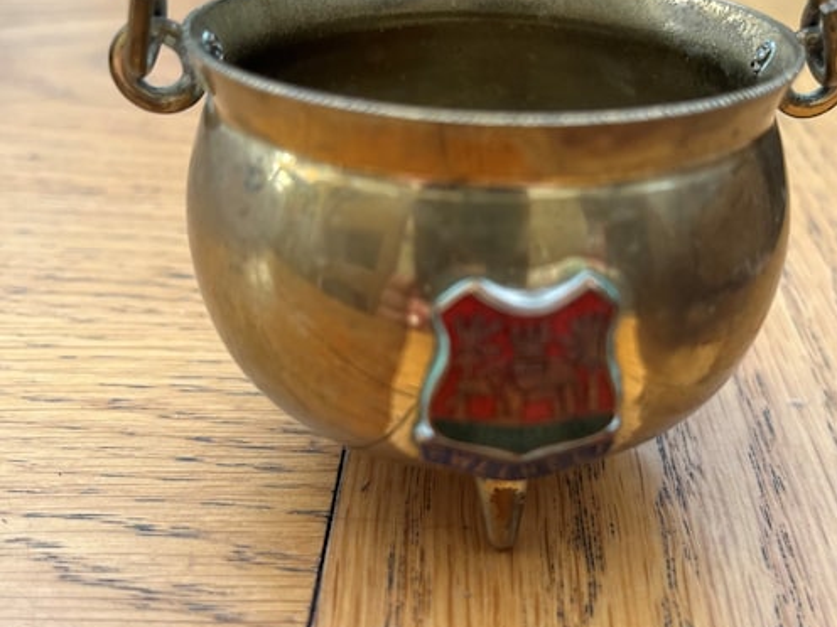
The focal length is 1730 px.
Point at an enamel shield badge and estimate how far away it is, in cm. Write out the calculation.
Location: (522, 378)
Edges: (432, 462), (611, 287)
Size in the image = √((611 − 432)² + (462 − 287)²) = 250 px
True size ≈ 2.4 cm
Distance from the camera = focal length × true size ÷ size in the image = 1730 × 2.4 ÷ 250 = 16.6 cm
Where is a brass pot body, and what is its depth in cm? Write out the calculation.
Location: (486, 203)
Edges: (193, 187), (785, 218)
Size in the image = √((785 − 193)² + (218 − 187)²) = 593 px
True size ≈ 6.0 cm
Distance from the camera = focal length × true size ÷ size in the image = 1730 × 6.0 ÷ 593 = 17.5 cm
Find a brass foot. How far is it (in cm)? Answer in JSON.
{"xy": [502, 508], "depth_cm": 18.8}
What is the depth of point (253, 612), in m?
0.183
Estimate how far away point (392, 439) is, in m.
0.178
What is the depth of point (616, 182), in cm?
16.9
